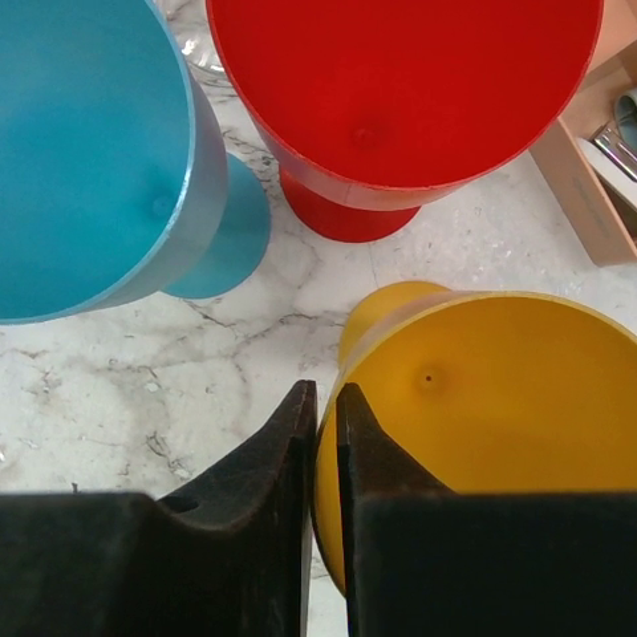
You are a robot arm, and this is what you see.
If you sort the yellow cup at pixel (522, 392) and the blue cup at pixel (17, 169) by negative x ascending, which is at index 0, the blue cup at pixel (17, 169) or the yellow cup at pixel (522, 392)? Return JSON. -> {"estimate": "the yellow cup"}
An instruction says 'move ___ from the yellow cup at pixel (522, 392) to reach the blue cup at pixel (17, 169)' in the camera's view. Which word would make it wrong, left or right? Return JSON. -> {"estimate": "right"}
A horizontal line sweeps down the photo from the top edge. Which of the yellow cup at pixel (522, 392) or the blue cup at pixel (17, 169) does it touch first? Return JSON. -> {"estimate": "the blue cup"}
